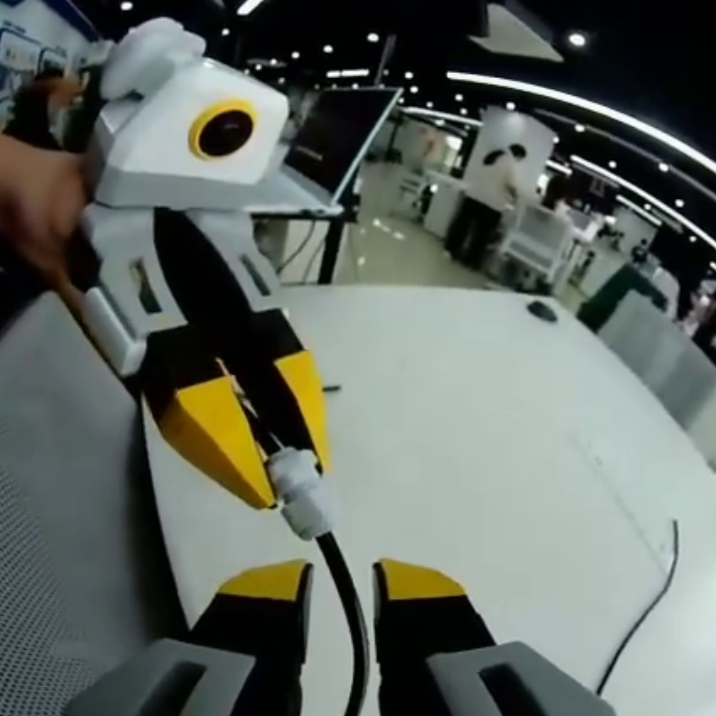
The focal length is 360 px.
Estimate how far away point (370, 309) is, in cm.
61.9
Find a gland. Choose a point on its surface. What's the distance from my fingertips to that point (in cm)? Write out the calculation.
Where the fingertips would meet: at (339, 552), depth ~ 12.5 cm
Gland: at (299, 490), depth ~ 11.2 cm
Forward = object depth - fingertip depth = 11.2 - 12.5 = -1.3 cm
Right of the fingertips ~ -1.3 cm
Down from the fingertips ~ -2.9 cm
Straight-line distance = sqrt(forward**2 + right**2 + down**2) = sqrt((-1.3)**2 + (-1.3)**2 + (-2.9)**2) = 3.4 cm
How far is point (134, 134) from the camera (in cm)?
7.9
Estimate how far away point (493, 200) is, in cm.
270.4
